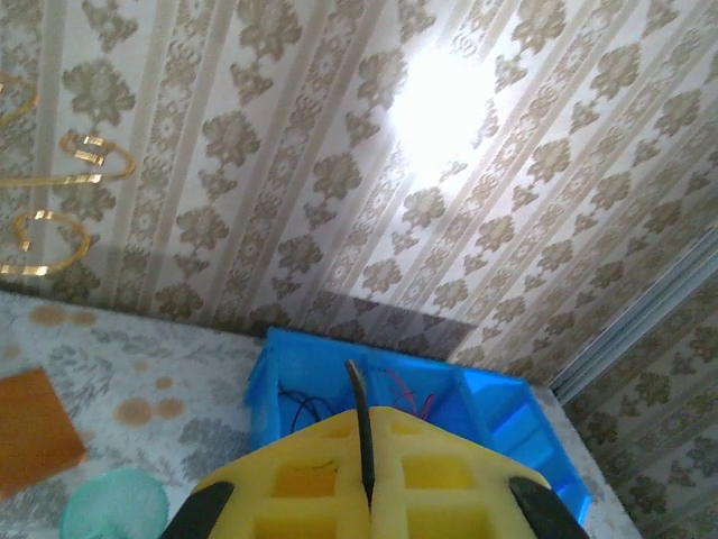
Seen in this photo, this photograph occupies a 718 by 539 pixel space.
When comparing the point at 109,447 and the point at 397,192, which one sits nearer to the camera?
the point at 109,447

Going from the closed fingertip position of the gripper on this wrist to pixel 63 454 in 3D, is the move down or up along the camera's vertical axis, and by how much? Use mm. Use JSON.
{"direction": "down", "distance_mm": 152}

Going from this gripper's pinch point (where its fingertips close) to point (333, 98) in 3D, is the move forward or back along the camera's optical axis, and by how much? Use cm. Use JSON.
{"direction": "forward", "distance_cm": 42.5}

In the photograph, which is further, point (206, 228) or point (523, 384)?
point (523, 384)

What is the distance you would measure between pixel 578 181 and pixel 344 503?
71.3cm

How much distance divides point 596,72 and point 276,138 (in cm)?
42.1

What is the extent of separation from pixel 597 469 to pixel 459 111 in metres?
0.726

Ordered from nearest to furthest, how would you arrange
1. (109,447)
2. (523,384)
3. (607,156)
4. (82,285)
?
(109,447), (82,285), (607,156), (523,384)

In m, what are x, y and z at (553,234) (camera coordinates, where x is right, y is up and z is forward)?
(0.319, 0.060, 0.727)

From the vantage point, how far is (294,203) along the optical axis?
59.6cm

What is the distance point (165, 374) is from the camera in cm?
57.5

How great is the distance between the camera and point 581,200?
69.3 cm

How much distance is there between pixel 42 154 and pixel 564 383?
1.047 metres

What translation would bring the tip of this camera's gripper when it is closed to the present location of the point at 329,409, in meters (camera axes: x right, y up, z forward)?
(-0.051, -0.168, 0.543)

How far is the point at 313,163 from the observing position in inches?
22.25

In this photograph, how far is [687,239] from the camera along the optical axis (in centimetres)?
80.0

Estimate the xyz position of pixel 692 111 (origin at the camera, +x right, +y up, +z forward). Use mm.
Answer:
(479, 230, 628)

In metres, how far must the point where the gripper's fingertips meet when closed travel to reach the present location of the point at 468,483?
0.032

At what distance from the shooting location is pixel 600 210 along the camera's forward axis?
2.347 feet

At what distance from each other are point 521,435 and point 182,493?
0.520 m

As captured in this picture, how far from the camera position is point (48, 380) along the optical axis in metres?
0.487

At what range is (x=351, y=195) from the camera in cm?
60.7

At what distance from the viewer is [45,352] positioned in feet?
1.719

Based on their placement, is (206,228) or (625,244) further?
(625,244)

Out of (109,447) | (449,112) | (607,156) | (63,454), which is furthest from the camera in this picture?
(607,156)

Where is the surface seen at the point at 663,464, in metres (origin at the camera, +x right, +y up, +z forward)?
(0.559, -0.360, 0.803)
